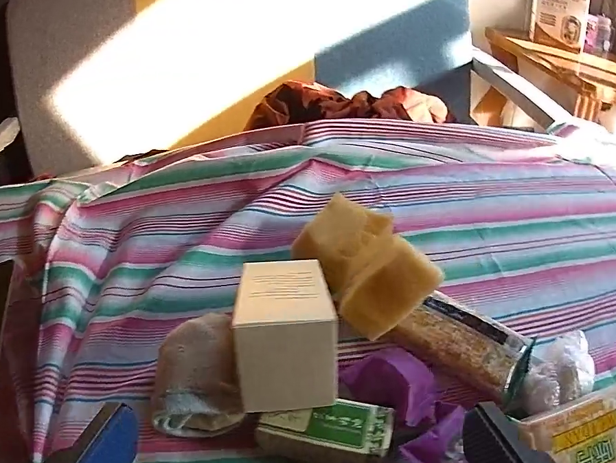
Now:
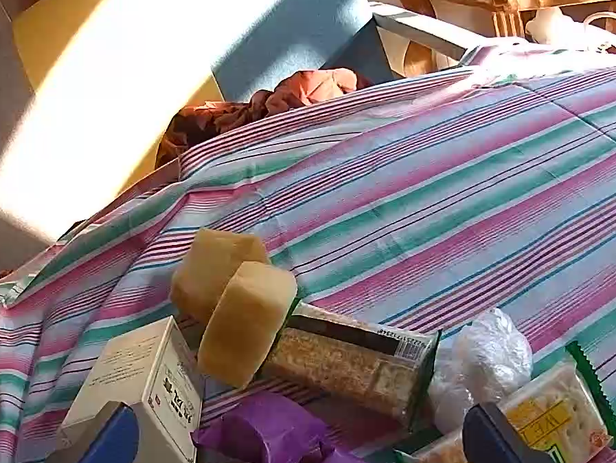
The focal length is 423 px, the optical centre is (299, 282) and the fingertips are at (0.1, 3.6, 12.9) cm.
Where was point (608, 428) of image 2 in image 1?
out of view
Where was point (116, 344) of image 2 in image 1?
[259, 268]
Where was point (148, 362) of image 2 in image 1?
[316, 291]
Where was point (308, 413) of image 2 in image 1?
[431, 374]
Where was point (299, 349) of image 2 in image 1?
[424, 320]
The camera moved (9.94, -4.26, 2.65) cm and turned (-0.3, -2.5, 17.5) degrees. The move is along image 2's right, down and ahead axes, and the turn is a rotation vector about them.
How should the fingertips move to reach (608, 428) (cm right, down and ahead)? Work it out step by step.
Match in image 1: out of view, so can't triangulate
Depth ≈ 15.6 cm
Right of the camera ≈ 15.0 cm
Down from the camera ≈ 7.1 cm
From the fingertips = (right, down, depth) − fingertips = (15.0, 7.1, 15.6) − (0.1, 3.6, 12.9) = (14.9, 3.5, 2.7) cm
Between the fingers? no
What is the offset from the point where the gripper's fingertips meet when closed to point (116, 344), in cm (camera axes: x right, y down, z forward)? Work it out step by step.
Match in image 1: (259, 268)
Lens distortion: too large to triangulate
Depth ≈ 24.3 cm
Right of the camera ≈ -11.4 cm
Down from the camera ≈ 3.8 cm
From the fingertips = (right, down, depth) − fingertips = (-11.4, 3.8, 24.3) − (0.1, 3.6, 12.9) = (-11.5, 0.2, 11.4) cm
Between the fingers? no
